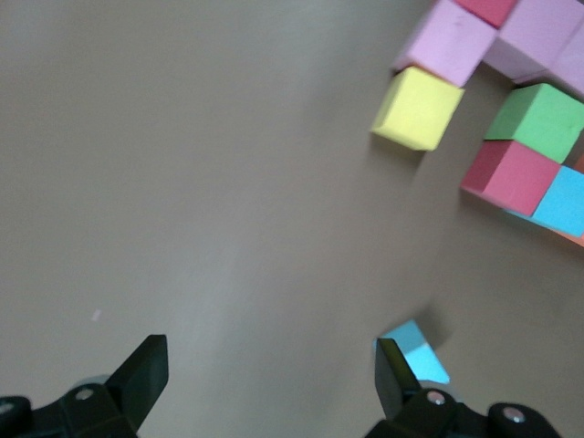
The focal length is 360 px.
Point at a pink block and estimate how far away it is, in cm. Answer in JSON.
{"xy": [509, 175], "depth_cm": 36.7}
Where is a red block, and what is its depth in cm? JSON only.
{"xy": [491, 15], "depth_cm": 33.6}
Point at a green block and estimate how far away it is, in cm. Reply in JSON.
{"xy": [540, 118], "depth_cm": 35.3}
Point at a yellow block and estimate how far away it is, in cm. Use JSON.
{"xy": [421, 102], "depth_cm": 35.4}
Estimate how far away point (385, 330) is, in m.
0.470
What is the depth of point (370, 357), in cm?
48.0
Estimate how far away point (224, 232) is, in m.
0.445
